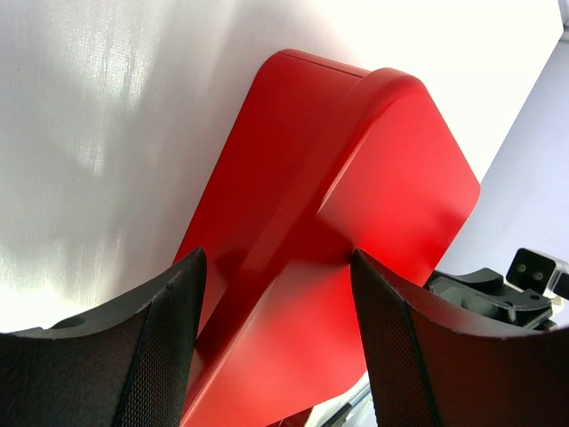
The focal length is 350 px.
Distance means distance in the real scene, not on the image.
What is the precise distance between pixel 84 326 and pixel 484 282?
35.8cm

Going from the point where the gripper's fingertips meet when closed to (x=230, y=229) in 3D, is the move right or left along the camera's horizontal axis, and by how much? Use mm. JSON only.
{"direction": "left", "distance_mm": 20}

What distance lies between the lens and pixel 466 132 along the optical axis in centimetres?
40.6

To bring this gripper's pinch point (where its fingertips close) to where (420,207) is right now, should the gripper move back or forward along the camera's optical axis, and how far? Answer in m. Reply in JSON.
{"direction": "forward", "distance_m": 0.028}

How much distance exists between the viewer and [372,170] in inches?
5.03

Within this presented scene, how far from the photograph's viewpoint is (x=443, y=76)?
29.3 centimetres

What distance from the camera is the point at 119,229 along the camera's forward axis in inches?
5.63

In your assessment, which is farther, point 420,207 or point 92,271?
point 420,207

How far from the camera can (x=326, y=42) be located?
6.96 inches

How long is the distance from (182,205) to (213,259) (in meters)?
0.030

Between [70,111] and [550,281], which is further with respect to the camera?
[550,281]

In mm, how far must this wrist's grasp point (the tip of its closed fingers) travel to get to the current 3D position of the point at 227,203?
32

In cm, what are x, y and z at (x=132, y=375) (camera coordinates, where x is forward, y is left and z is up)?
(7.4, 3.3, -3.4)

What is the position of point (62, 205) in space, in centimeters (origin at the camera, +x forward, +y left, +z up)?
(12.2, 7.9, 0.3)

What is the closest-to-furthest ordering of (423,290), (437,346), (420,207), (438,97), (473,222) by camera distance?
(437,346)
(423,290)
(420,207)
(438,97)
(473,222)

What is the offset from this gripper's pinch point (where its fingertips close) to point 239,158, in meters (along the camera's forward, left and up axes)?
(0.004, 0.017, 0.043)

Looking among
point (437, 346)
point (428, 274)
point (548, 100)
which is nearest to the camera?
point (437, 346)

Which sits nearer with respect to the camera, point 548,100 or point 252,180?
point 252,180

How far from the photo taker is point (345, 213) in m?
0.130

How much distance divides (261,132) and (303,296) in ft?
0.229

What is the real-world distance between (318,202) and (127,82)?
0.077 meters

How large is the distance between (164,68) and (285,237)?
75 millimetres

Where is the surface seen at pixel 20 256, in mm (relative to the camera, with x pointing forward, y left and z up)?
(120, 92, -14)

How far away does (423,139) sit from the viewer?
142 mm

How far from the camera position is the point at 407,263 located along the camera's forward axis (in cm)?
20.7

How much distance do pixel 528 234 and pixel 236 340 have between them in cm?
69.5

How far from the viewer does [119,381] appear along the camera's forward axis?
0.069m
